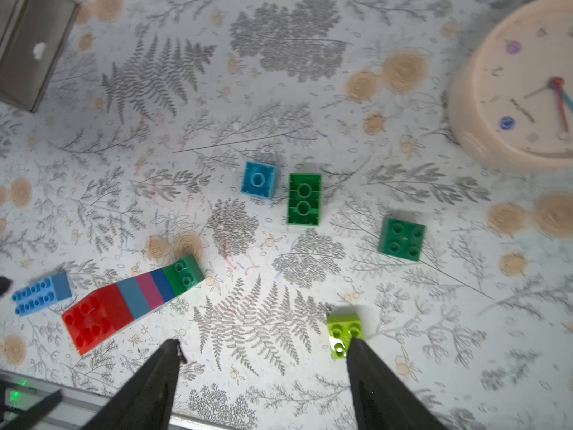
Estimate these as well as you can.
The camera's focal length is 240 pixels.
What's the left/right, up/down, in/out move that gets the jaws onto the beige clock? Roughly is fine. Right: 21cm, up: 8cm, forward: 16cm.
